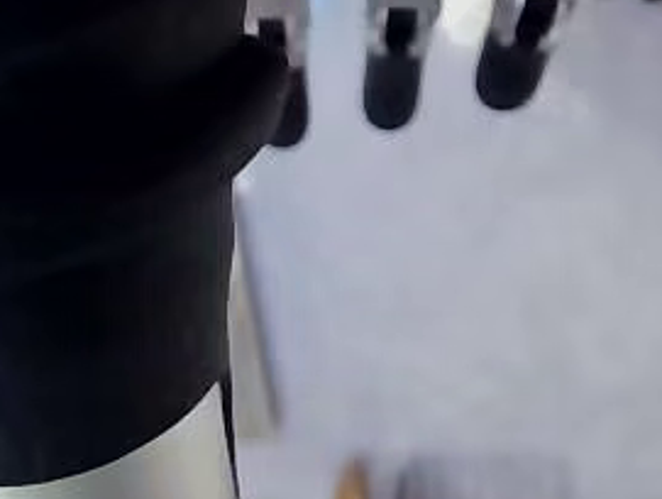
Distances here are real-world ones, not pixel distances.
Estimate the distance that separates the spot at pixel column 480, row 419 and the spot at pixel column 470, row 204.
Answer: My estimate is 170 mm.
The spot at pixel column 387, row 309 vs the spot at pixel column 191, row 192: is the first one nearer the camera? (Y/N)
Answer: N
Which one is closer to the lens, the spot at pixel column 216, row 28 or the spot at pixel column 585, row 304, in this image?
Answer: The spot at pixel column 216, row 28.
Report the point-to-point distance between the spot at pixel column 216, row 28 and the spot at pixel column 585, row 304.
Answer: About 465 mm, straight-line.
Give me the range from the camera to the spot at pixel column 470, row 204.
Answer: Around 472 mm.
